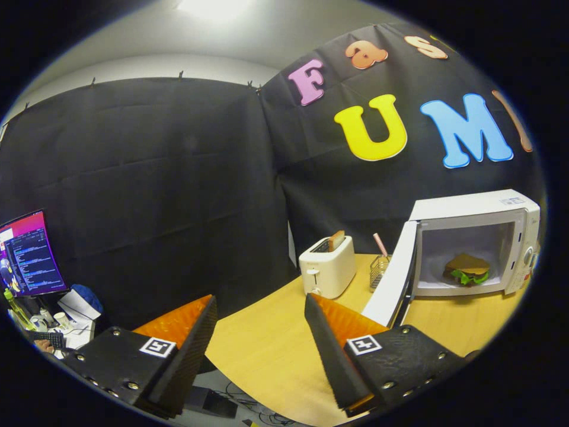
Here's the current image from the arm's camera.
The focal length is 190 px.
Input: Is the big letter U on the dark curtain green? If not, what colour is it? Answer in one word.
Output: Yellow
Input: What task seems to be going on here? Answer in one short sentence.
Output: A gripper seems to be putting a sandwich into a microwave or taking it out.
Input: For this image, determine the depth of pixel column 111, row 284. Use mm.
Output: 497
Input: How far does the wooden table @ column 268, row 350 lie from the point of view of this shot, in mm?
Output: 331
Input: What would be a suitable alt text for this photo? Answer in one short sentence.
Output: A two-jawed gripper faces a table with a toaster and an open microwave, with colourful letters on a black curtain behind.
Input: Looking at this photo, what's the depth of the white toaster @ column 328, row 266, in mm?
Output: 481
